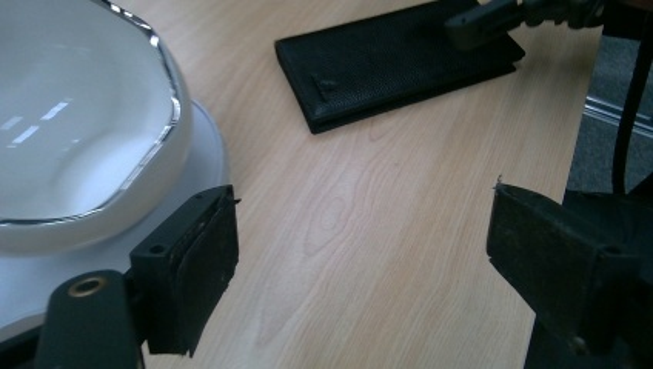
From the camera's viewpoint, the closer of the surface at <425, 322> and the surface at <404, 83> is the surface at <425, 322>.
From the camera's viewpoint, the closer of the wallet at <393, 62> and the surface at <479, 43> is the surface at <479, 43>.
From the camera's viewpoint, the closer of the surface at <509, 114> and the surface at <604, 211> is the surface at <509, 114>.
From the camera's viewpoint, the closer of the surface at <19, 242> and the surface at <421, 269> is the surface at <19, 242>.
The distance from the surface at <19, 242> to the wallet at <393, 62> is 25.0 centimeters.
